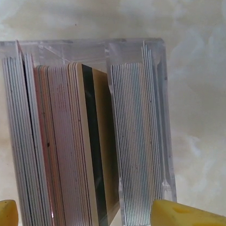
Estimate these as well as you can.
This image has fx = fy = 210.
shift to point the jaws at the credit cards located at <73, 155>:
left 0.2 inches, up 0.9 inches
